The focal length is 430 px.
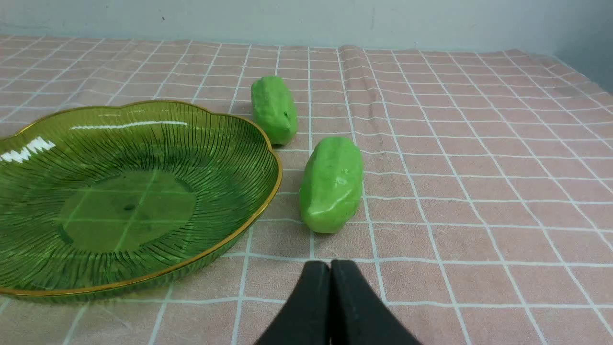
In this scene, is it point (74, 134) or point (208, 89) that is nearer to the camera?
point (74, 134)

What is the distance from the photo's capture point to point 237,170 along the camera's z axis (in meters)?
0.396

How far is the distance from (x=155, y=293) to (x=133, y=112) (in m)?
0.206

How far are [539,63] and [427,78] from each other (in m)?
0.210

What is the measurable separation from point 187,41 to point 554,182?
1.883ft

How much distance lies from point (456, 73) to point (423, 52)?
0.092 metres

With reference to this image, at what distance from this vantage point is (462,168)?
43.2cm

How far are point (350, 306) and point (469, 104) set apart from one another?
0.522 meters

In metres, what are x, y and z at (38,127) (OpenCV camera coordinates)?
(-0.245, -0.047, 0.386)

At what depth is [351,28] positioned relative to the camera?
28.00 inches

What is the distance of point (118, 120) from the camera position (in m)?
0.414

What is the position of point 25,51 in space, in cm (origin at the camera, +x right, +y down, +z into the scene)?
(-43.1, -19.2, 64.7)

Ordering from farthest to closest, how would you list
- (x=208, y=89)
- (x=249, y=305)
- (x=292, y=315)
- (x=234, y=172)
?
(x=208, y=89)
(x=234, y=172)
(x=249, y=305)
(x=292, y=315)

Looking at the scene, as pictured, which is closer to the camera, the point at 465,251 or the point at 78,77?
the point at 465,251

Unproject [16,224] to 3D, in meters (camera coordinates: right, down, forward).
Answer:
(-0.227, 0.034, 0.330)

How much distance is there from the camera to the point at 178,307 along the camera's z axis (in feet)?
0.910

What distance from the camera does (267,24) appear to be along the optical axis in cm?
70.6

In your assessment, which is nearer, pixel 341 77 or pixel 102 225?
pixel 102 225

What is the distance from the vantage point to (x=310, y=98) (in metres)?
0.552

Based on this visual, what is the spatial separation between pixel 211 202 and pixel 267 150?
0.213ft

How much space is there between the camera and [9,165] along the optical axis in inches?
14.10

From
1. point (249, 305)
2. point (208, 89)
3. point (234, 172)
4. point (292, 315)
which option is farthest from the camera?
point (208, 89)

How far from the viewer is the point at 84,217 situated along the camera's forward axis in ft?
1.131
